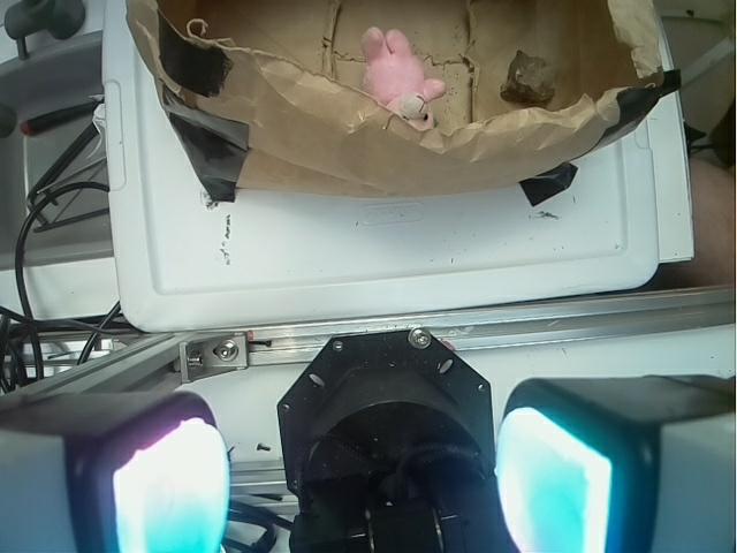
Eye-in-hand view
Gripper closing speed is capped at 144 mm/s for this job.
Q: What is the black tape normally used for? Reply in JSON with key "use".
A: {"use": "sticking or holding things together"}
Q: Please tell me the depth of the spot at pixel (217, 218) as seen from the camera. (Unit: cm)
A: 28.2 centimeters
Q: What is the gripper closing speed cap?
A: 144 mm/s
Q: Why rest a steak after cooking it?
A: To help it keep its juices
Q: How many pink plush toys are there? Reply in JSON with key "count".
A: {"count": 1}
Q: I'd like the distance from the camera to the white tray at pixel (392, 248). (Unit: cm)
A: 28.0 centimeters
Q: How far off is the spot at pixel (425, 354) from whoever took this picture in cm?
A: 27.2 centimeters
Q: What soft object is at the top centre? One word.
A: Toy
Q: Which would the camera see as farther away: the pink bunny at pixel (397, 77) or the metal rail at pixel (461, 332)?
A: the metal rail
